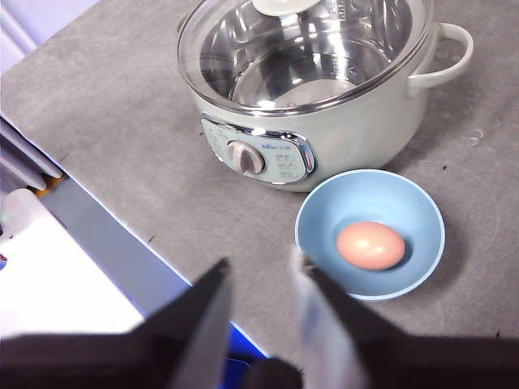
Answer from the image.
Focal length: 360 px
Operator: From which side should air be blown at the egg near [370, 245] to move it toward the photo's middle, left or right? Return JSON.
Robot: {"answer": "right"}
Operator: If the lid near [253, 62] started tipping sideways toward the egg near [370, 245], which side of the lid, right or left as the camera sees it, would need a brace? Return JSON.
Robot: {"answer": "right"}
